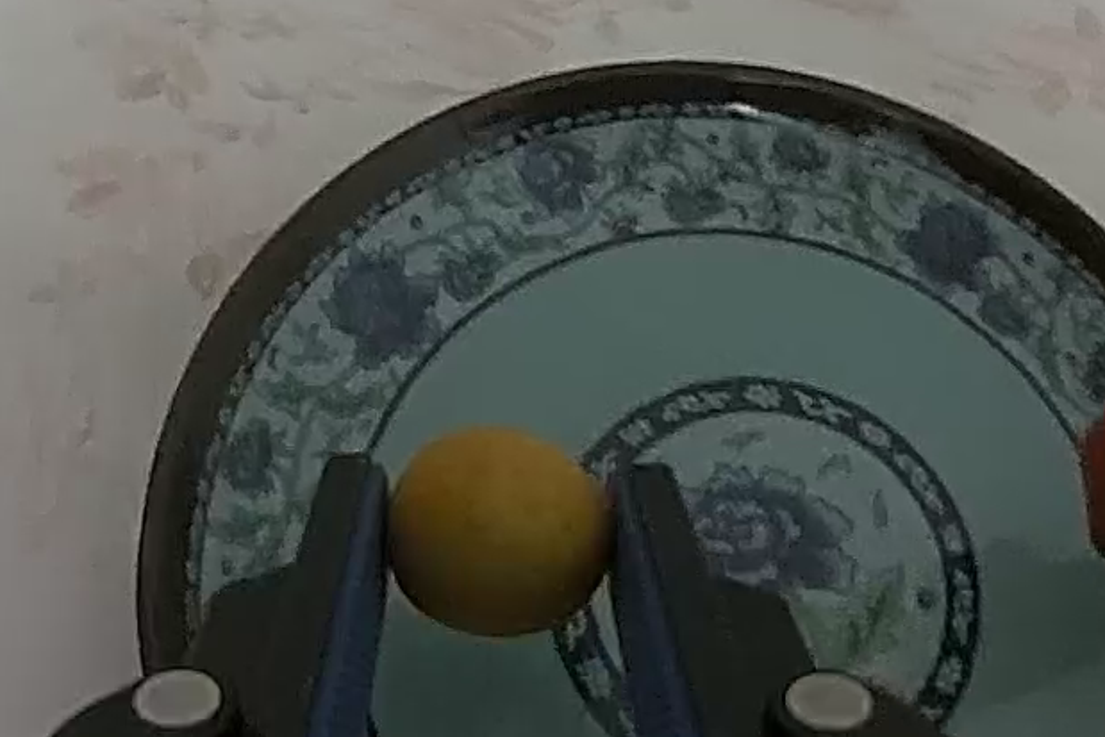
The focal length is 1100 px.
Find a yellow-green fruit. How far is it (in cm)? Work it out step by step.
Position in the image: (497, 534)
Edge pixels: (498, 429), (498, 636)
Size in the image = 636 − 429 = 207 px
True size ≈ 2.2 cm
Distance from the camera = focal length × true size / size in the image = 1100 × 2.2 / 207 = 11.7 cm
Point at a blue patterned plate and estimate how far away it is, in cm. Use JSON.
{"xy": [775, 284], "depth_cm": 18.0}
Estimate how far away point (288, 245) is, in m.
0.159
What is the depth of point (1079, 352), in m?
0.171
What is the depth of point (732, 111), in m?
0.189
